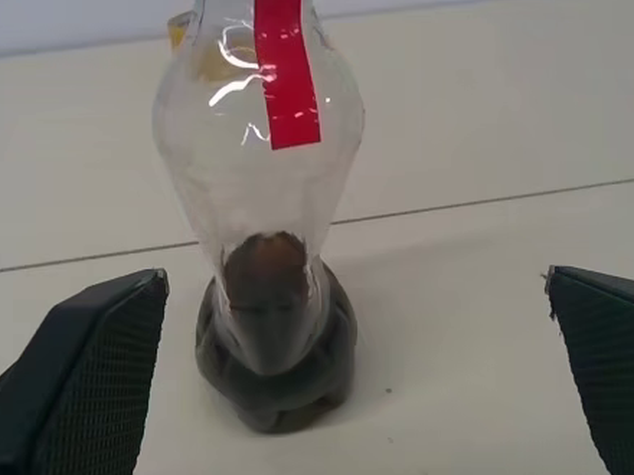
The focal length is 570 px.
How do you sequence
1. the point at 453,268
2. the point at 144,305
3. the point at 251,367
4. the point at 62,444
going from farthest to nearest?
the point at 453,268 > the point at 251,367 > the point at 144,305 > the point at 62,444

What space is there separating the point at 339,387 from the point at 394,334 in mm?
31

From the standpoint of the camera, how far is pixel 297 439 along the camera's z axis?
17.2 centimetres

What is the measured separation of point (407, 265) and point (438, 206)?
0.050 metres

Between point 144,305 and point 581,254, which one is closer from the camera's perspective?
point 144,305

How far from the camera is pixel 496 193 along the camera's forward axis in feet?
0.918

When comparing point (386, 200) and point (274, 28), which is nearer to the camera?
point (274, 28)

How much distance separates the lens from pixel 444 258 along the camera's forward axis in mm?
239

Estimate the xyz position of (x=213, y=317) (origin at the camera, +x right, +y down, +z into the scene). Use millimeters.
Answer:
(-29, 23, 163)

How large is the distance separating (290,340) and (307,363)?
1.2 cm

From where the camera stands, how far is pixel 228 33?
11.0 centimetres

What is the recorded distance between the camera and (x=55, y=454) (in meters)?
0.061

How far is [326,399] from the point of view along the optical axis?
0.183 m

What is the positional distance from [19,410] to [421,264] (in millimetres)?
192

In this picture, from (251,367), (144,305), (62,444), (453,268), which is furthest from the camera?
(453,268)

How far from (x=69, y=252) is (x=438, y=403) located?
182 millimetres

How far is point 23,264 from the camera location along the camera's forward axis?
0.855ft

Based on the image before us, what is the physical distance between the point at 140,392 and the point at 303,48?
6.8 centimetres

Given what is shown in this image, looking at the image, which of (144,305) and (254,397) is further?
(254,397)

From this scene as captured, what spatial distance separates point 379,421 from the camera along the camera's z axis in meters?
0.176

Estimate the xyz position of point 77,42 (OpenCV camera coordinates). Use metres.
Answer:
(-0.239, -0.195, 0.561)

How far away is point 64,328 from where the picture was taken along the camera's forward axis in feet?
0.238

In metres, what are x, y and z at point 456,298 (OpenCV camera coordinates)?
(0.053, 0.024, 0.217)
